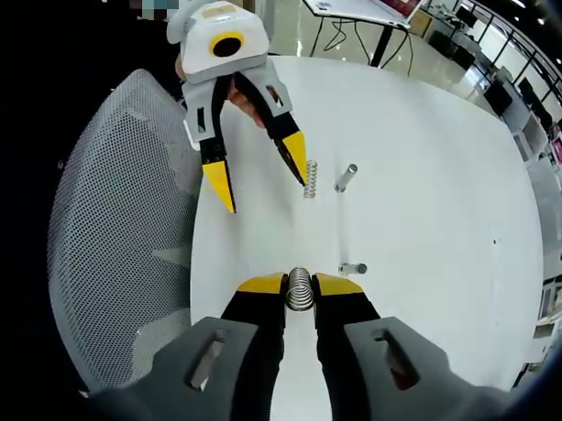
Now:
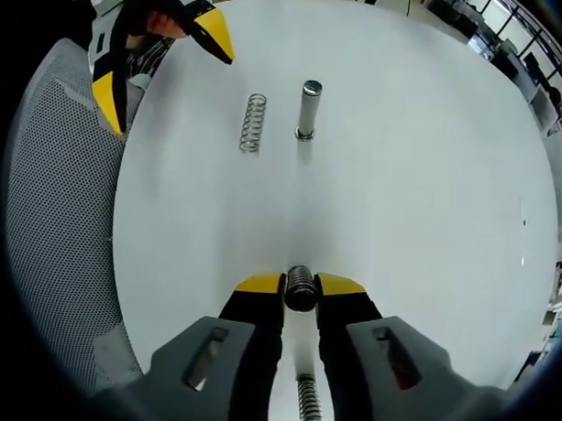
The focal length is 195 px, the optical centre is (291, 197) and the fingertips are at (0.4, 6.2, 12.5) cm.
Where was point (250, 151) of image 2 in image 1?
[310, 198]
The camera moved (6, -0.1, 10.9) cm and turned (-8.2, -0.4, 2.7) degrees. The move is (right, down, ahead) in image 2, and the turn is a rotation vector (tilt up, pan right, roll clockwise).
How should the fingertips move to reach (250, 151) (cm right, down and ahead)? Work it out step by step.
In image 1: (310, 198)
Lens distortion: small
With the camera's turn undone = (310, 198) rotated by (8.2, 0.4, -2.7) degrees = (311, 169)
Parallax in x = 311 − 250 = 61 px
Pixels from centre = 311 − 291 = 20 px
Depth = (focal length × move right − pixels from centre × move ahead) ÷ parallax = (195 × 6 − 20 × 10.9) ÷ 61 = (1170 − 218) ÷ 61 = 952 ÷ 61 = 15.6 cm
Right of the camera ≈ -3.4 cm
Down from the camera ≈ -3.8 cm
Offset = (right, down, depth) − fingertips = (-3.4, -3.8, 15.6) − (0.4, 6.2, 12.5) = (-3.8, -10.0, 3.1) cm
Between the fingers? no
